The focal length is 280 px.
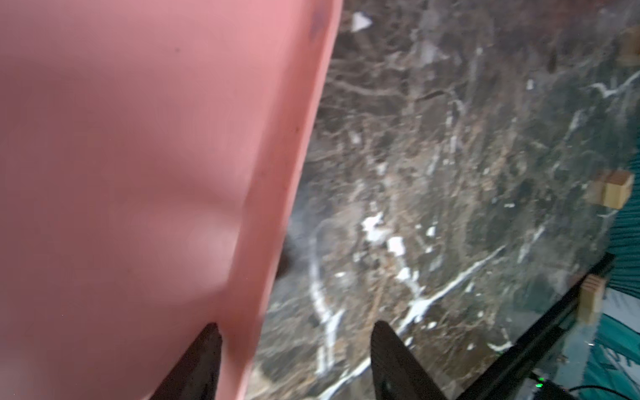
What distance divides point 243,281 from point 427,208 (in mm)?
106

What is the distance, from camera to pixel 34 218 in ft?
0.200

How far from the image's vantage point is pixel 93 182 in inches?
2.60

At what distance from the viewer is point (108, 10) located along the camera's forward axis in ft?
0.191

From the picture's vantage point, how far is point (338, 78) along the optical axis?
0.101 metres

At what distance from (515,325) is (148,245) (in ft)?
1.085

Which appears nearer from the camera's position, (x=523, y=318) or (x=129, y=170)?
(x=129, y=170)

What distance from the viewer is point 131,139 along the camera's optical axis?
68 mm

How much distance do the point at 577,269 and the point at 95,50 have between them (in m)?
0.498

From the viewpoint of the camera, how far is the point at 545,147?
231 millimetres

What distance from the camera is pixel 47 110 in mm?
57

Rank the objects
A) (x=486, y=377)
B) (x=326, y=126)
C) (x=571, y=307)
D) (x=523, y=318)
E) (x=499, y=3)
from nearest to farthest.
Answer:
(x=326, y=126) → (x=499, y=3) → (x=486, y=377) → (x=523, y=318) → (x=571, y=307)

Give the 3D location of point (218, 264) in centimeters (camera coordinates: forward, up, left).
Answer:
(9.2, -2.0, 3.4)

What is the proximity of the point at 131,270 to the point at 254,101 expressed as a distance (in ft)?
0.191

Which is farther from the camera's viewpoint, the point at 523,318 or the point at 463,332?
the point at 523,318

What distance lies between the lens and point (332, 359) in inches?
5.70

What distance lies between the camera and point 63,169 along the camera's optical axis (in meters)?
0.062

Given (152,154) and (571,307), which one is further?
(571,307)

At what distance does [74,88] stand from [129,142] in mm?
16

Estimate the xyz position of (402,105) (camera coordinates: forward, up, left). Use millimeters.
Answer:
(124, 39, -35)

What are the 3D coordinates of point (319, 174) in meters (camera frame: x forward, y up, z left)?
(0.108, 0.009, 0.001)

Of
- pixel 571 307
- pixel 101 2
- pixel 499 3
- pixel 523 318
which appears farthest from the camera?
pixel 571 307

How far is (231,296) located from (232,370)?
22 mm
